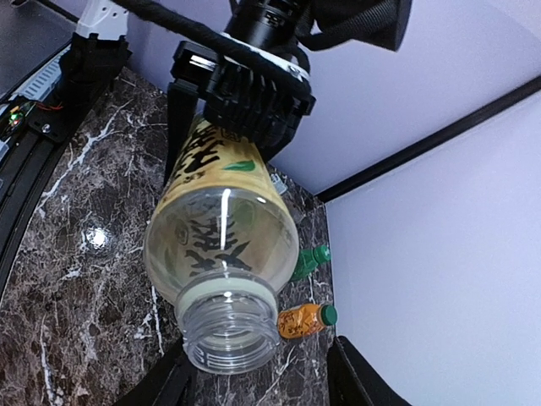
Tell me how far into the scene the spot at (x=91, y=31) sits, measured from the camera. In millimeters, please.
282 millimeters

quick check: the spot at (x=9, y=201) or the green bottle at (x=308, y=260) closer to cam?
the spot at (x=9, y=201)

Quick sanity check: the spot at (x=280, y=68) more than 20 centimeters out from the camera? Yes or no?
no

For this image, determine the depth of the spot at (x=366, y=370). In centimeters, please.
6.9 centimeters

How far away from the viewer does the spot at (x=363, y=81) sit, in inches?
23.9 inches

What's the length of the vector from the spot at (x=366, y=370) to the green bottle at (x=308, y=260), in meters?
0.436 meters

